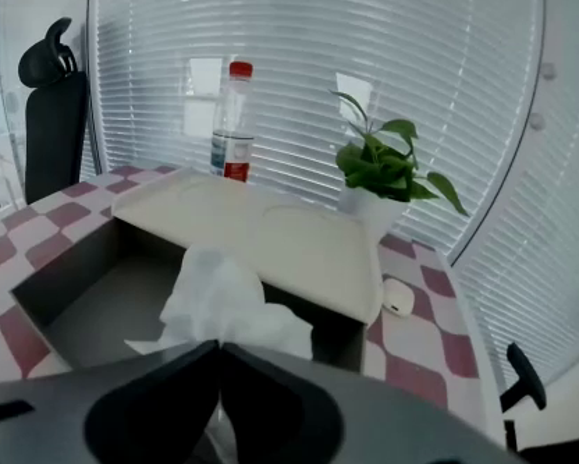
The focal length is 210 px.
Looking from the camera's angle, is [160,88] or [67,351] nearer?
[67,351]

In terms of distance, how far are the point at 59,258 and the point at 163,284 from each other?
102 mm

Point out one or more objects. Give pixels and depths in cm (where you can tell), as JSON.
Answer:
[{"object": "red cap", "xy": [241, 70], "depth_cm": 24.3}, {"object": "cream lid", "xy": [263, 229], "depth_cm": 19.4}, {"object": "dark open box", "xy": [103, 307], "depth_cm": 13.4}, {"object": "small potted plant", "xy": [382, 167]}]

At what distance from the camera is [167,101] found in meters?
0.427

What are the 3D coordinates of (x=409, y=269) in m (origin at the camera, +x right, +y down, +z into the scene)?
(0.210, 0.061, 0.358)

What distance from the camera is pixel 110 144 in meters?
0.508

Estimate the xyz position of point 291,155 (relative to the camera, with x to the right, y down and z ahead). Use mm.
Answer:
(9, -168, 461)

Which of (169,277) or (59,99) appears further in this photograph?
(59,99)

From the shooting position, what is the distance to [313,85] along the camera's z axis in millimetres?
383

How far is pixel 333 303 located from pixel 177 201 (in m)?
0.176

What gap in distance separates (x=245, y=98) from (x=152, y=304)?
289mm

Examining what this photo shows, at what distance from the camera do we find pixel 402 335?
0.751 feet

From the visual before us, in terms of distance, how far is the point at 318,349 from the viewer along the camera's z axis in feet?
0.588

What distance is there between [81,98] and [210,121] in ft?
1.039

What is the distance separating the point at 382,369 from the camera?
184 millimetres

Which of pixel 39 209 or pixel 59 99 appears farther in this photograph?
pixel 59 99

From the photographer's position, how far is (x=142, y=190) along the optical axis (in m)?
0.184

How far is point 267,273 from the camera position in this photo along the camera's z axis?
0.488 ft
